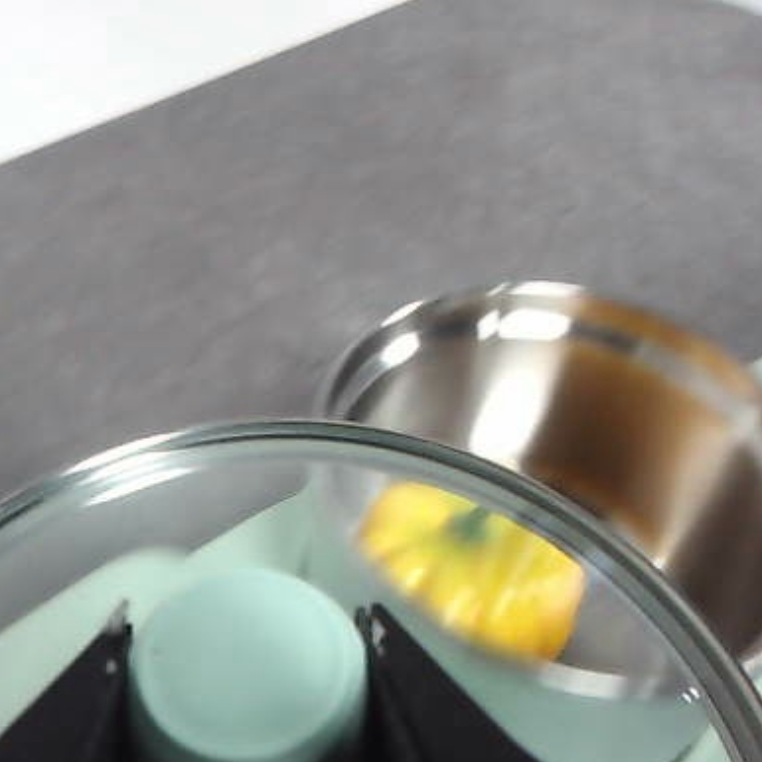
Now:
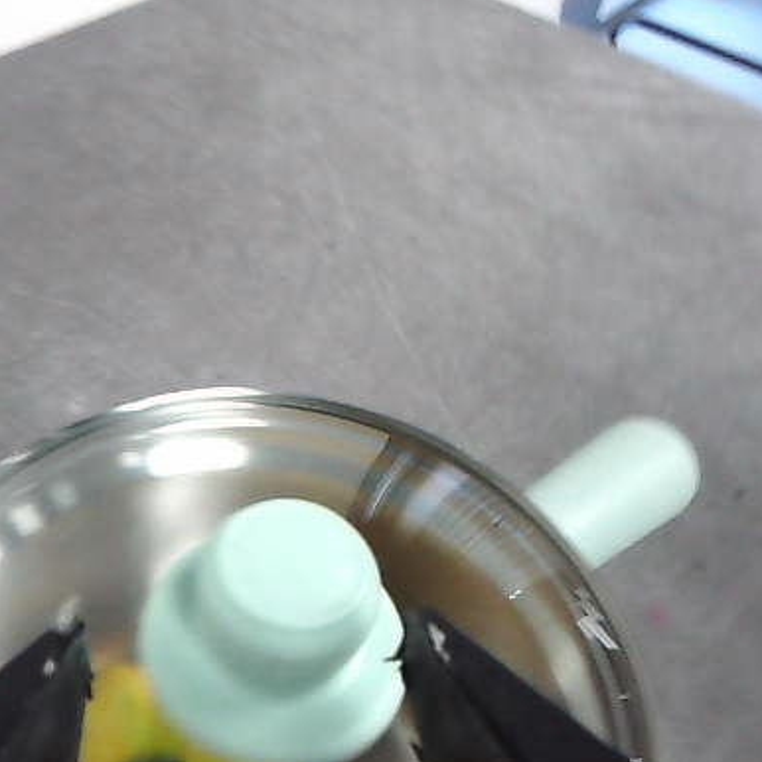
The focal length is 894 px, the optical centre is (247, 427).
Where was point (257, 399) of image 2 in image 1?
[550, 282]
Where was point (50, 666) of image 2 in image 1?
on the gripper
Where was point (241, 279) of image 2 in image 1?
[489, 235]
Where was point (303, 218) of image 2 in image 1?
[542, 188]
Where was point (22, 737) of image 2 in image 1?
on the gripper
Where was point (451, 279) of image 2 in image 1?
[675, 242]
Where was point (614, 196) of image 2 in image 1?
out of view
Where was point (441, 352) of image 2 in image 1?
[663, 301]
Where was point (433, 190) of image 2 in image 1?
[661, 168]
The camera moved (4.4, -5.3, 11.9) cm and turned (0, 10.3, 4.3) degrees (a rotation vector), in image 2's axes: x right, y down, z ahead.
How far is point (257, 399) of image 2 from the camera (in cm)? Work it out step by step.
In image 1: (550, 282)
Lens distortion: small
Without the rotation = (550, 282) rotated by (0, -10.3, -4.3) degrees = (368, 273)
Shift in y = 273 - 399 = -126 px
Pixels from centre = 273 - 427 = -154 px
Depth = (focal length · move down - pixels from centre · move ahead) / shift = (894 · (-5.3) - (-154) · 11.9) / (-126) = (-4738.2 - (-1832.6)) / (-126) = -2905.6 / (-126) = 23.1 cm
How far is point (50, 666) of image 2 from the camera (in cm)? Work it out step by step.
In image 1: it moves with the camera, so can't triangulate
Depth ≈ 10.4 cm
